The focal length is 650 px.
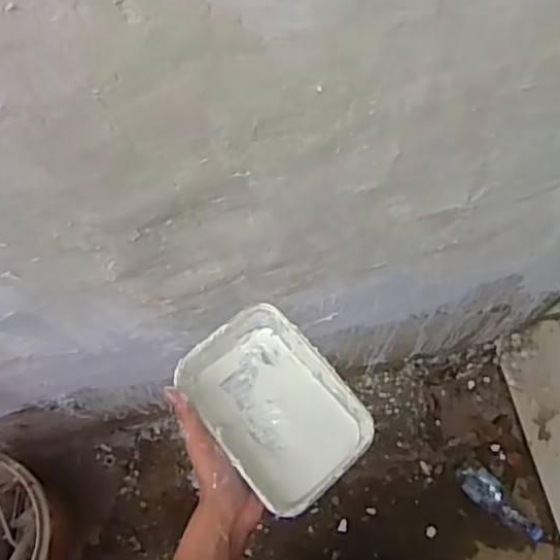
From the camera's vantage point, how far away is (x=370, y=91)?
25.80 inches

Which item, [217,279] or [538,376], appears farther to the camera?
[538,376]

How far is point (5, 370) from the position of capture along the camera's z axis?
1125mm

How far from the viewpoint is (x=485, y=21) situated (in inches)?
23.69

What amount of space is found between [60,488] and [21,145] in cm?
125.1

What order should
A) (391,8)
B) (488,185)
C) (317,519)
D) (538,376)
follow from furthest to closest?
(538,376) → (317,519) → (488,185) → (391,8)

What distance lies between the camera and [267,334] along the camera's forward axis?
25.70 inches

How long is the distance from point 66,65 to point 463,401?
4.824 ft

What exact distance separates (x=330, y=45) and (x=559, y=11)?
8.83 inches

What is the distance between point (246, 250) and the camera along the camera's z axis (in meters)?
0.920

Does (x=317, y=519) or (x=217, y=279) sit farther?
(x=317, y=519)

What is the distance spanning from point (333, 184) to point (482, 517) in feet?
3.837

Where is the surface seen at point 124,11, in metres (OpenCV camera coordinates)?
(-0.117, -0.201, 0.499)

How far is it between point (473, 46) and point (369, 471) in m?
1.282

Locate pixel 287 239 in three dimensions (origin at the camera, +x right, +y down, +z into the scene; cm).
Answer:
(1.1, -5.7, 92.6)

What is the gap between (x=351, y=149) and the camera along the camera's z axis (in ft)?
2.457

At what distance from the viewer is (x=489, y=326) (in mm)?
1618

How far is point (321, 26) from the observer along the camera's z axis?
0.559 meters

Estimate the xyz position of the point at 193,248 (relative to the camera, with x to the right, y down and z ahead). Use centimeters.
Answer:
(-11.7, -4.2, 88.5)

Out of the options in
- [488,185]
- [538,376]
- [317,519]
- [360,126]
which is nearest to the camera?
[360,126]

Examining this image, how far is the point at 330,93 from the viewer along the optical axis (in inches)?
25.27

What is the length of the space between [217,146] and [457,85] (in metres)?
0.257

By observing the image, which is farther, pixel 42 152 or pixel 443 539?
pixel 443 539
